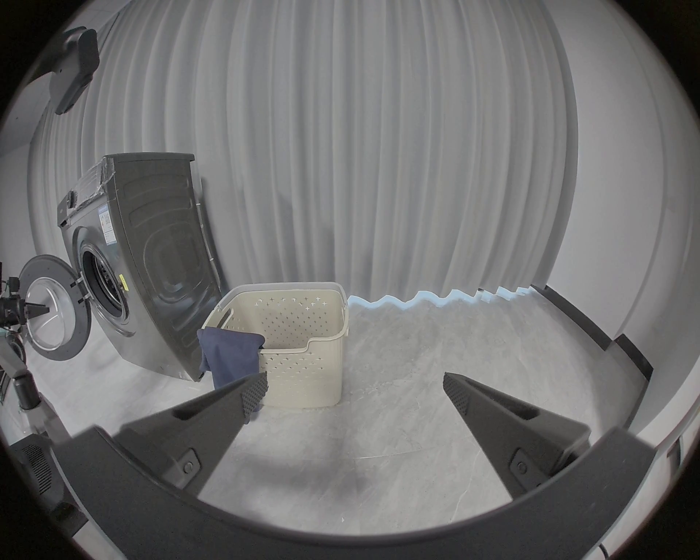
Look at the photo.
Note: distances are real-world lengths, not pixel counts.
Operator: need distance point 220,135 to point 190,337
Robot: 90.2 cm
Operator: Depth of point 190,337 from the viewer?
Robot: 57.5 cm
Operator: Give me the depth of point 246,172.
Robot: 69.8 cm
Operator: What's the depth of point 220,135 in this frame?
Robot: 63.6 cm
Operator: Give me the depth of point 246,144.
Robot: 64.5 cm
